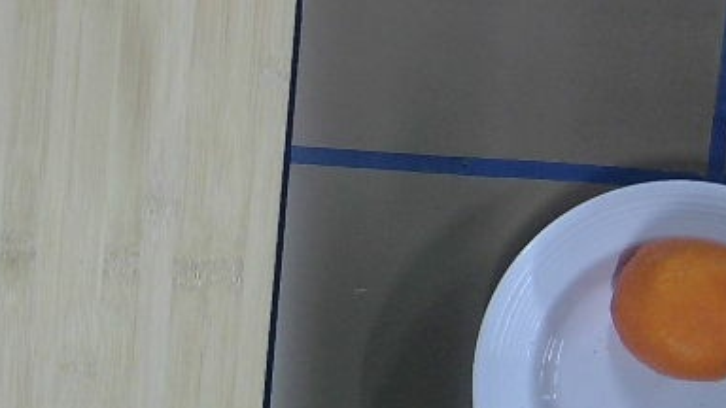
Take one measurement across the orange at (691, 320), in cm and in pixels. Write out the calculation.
True size: about 7.1 cm
Edge pixels: (691, 238), (691, 378)
Apparent size = 378 - 238 = 140 px
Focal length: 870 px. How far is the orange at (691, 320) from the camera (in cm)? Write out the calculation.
Distance = focal length * true size / apparent size = 870 * 7.1 / 140 = 44.1 cm
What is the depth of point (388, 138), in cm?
48.8
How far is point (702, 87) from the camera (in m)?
0.484
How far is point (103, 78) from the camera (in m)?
0.475
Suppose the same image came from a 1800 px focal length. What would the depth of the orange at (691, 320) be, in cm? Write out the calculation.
Distance = focal length * true size / apparent size = 1800 * 7.1 / 140 = 91.3 cm
